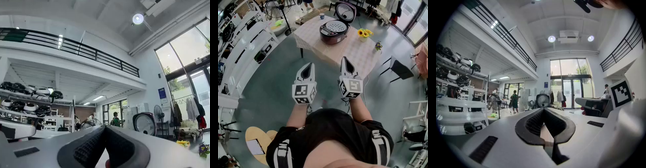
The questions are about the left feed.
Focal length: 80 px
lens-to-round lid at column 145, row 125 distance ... 0.61 meters
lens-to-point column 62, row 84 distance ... 3.16 meters
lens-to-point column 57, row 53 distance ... 1.74 meters
